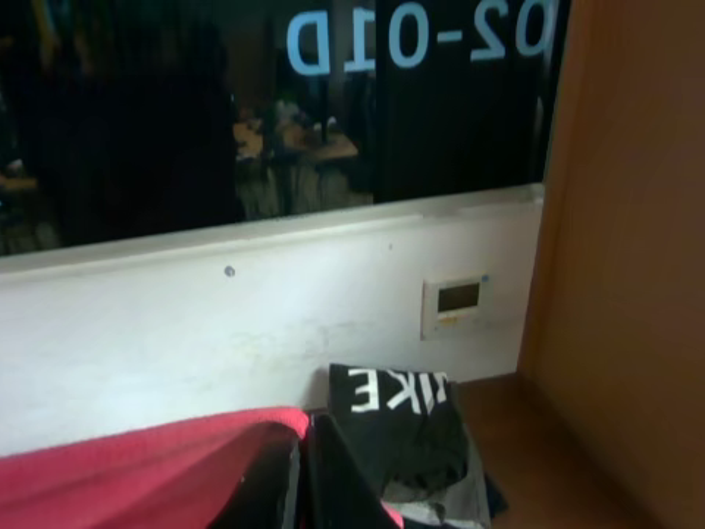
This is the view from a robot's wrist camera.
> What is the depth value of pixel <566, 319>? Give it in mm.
Roughly 902 millimetres.
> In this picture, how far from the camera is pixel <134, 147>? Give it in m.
Its depth is about 0.701 metres.
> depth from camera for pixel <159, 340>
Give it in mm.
It's 794 millimetres away.
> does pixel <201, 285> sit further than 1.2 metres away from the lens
No
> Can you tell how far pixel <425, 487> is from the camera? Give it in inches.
Its depth is about 27.9 inches.
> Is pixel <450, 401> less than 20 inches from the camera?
No
